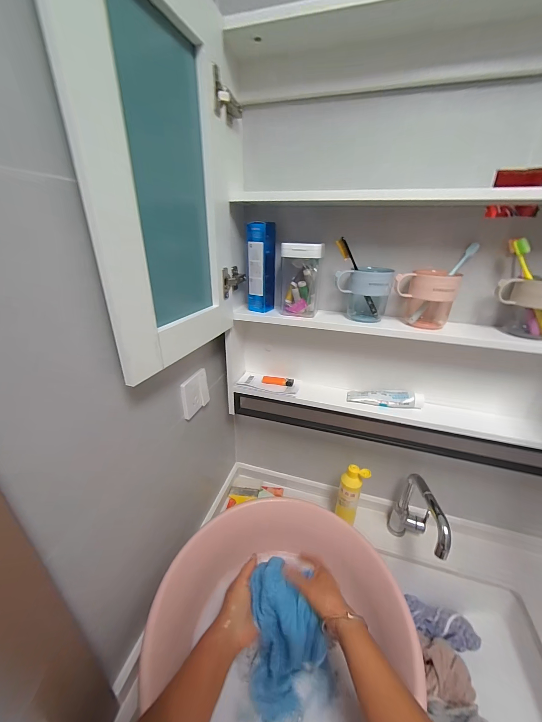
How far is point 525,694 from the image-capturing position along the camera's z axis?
0.557 metres

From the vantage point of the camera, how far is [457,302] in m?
0.579

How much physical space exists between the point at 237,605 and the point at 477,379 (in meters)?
0.701

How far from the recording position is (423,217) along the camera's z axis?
1.735 ft

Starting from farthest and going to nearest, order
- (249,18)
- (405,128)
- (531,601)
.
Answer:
(531,601), (405,128), (249,18)

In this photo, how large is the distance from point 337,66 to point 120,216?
507 mm

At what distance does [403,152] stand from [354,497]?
2.595 ft

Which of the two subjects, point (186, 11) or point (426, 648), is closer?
point (186, 11)

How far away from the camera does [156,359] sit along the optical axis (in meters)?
0.410

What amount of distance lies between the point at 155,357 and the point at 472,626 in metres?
0.961

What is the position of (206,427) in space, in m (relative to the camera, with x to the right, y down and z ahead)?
(-0.163, 0.170, 0.694)

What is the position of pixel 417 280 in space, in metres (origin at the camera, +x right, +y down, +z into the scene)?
(0.276, -0.152, 0.515)

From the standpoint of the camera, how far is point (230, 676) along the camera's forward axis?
0.478 m

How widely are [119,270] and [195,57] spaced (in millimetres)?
345

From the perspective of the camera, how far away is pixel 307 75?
50.2 centimetres

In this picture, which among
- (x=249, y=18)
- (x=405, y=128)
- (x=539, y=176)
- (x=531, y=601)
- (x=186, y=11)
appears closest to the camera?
(x=186, y=11)

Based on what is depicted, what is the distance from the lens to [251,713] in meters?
0.432

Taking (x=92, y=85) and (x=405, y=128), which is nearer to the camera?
(x=92, y=85)

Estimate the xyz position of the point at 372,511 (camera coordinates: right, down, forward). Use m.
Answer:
(0.297, 0.442, 0.801)

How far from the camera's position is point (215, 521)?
0.587 metres

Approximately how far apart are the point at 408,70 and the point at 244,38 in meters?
0.298

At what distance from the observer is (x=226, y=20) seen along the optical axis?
1.366 ft

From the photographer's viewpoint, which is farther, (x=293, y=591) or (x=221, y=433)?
(x=221, y=433)
